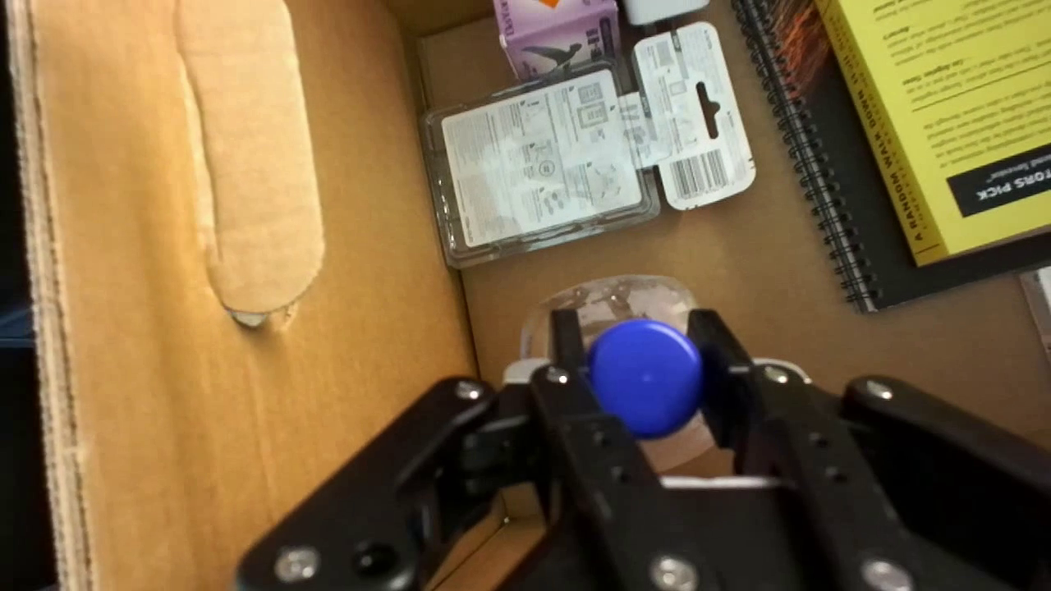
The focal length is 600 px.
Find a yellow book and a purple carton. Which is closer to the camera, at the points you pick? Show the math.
Yellow book: at (976, 115), depth ~ 27.8 cm
Purple carton: at (559, 36), depth ~ 31.6 cm
Compare the depths: 27.8 < 31.6
Closer: yellow book
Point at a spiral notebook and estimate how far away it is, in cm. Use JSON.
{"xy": [871, 271], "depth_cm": 30.8}
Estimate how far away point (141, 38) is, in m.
0.156
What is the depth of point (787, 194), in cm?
32.6
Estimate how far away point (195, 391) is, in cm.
14.4
